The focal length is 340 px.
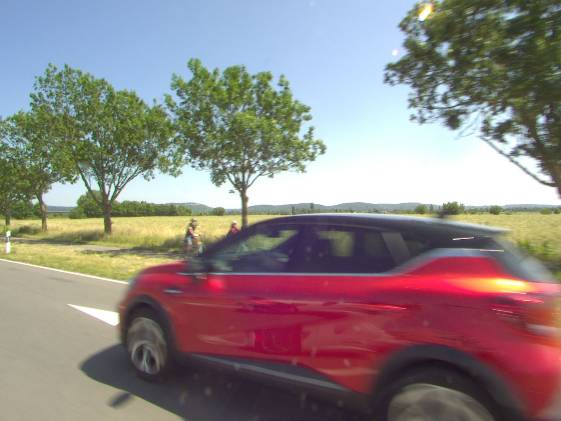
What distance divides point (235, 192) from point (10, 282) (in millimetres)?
11615

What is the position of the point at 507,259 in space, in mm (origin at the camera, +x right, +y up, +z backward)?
(1393, -287, -2039)

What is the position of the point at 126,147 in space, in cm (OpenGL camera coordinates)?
(-1213, 479, -2800)

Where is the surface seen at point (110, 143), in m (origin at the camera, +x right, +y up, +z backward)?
(-13.40, 5.08, -28.10)

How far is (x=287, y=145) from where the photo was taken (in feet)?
59.1

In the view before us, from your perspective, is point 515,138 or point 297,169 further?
point 297,169

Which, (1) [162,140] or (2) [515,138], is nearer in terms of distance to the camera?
(2) [515,138]

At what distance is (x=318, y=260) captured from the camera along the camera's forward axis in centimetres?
290

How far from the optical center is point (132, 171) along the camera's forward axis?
25051mm

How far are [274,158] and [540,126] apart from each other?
11789mm

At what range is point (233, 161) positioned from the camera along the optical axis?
16.9 m

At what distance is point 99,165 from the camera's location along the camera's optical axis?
2707 cm

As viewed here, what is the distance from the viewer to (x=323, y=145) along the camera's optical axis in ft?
65.5

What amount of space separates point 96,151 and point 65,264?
1614 centimetres

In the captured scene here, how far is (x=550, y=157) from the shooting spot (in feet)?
33.4

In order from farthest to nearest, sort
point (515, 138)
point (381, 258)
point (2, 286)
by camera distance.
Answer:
point (515, 138), point (2, 286), point (381, 258)

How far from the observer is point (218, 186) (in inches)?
860

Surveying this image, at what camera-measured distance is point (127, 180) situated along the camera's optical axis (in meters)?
28.1

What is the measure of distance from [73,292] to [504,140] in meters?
14.0

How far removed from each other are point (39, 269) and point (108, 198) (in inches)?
741

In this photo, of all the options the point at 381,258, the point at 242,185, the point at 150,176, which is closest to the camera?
the point at 381,258

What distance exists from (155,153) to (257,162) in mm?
12343
